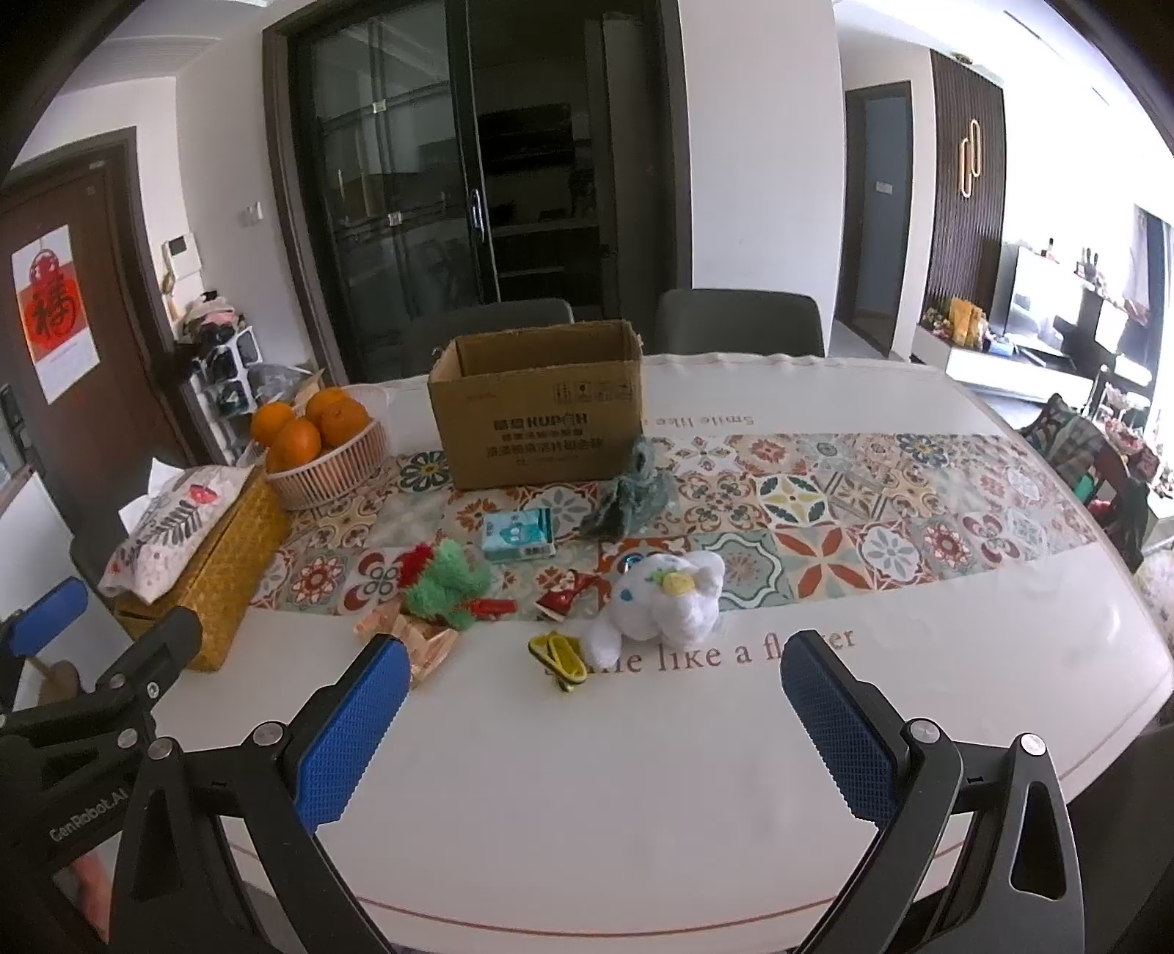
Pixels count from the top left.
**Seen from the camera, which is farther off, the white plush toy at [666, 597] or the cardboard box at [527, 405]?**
the cardboard box

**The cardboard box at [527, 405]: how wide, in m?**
0.227 m

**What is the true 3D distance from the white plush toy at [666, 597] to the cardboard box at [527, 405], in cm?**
25.4 cm

